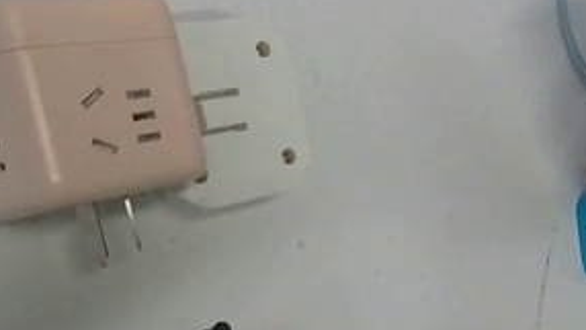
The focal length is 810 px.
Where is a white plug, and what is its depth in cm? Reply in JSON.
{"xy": [250, 130], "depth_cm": 28.9}
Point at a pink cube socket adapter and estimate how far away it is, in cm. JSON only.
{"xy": [66, 99], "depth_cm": 21.7}
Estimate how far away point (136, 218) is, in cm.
29.0
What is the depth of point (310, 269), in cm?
34.7
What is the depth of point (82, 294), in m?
0.274
